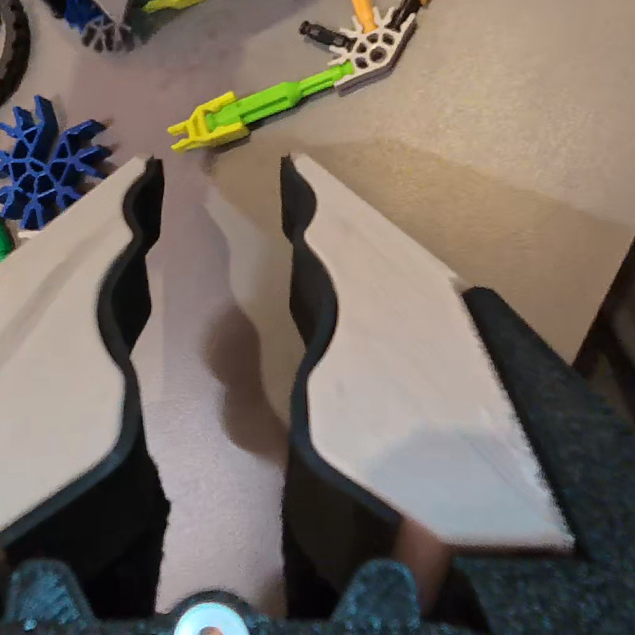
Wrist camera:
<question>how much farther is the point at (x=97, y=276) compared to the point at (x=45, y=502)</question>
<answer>27 mm</answer>
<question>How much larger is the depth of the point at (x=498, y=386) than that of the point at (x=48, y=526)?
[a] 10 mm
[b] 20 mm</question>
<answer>b</answer>
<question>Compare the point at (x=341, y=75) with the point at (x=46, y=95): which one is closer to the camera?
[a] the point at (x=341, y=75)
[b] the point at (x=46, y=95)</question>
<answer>a</answer>
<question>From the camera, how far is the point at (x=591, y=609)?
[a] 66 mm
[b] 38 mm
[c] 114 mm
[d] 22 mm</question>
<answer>a</answer>
